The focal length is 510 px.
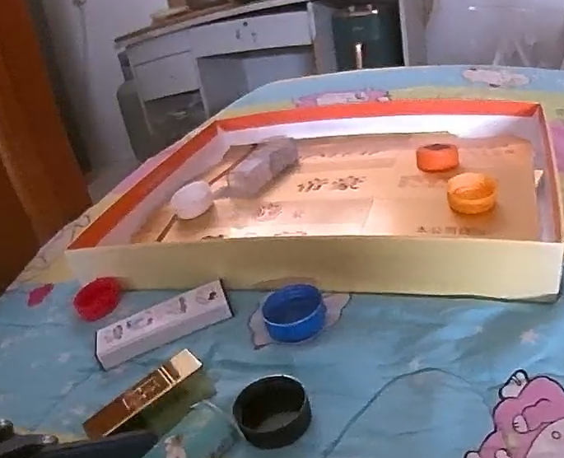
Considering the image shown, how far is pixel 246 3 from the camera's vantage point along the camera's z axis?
1.769m

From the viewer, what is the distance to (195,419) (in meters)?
0.192

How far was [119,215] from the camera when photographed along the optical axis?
371mm

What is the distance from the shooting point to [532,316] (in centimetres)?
20.4

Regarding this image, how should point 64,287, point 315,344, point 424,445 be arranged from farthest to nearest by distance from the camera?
point 64,287, point 315,344, point 424,445

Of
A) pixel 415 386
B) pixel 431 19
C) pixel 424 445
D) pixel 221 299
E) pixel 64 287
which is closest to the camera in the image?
pixel 424 445

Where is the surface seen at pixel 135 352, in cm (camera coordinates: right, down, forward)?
(-7.9, 6.0, 25.5)

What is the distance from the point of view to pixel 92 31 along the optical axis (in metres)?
2.646

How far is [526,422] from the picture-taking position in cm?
15.9

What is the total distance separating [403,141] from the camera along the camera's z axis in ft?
1.354

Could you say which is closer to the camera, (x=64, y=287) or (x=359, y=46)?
(x=64, y=287)

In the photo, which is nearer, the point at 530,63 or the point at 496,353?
the point at 496,353

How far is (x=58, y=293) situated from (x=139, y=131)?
7.407ft

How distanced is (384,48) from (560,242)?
173.8 cm

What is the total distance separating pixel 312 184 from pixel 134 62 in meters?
1.974

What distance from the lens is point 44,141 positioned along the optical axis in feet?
1.415

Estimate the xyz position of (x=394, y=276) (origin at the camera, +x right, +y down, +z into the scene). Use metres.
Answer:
(0.054, 0.022, 0.238)

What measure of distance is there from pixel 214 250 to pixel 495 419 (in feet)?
0.546

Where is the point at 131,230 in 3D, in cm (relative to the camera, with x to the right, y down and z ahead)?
(-11.5, -0.4, 37.9)

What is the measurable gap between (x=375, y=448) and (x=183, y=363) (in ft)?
0.305

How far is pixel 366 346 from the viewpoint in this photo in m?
0.214

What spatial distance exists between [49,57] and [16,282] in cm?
280.5
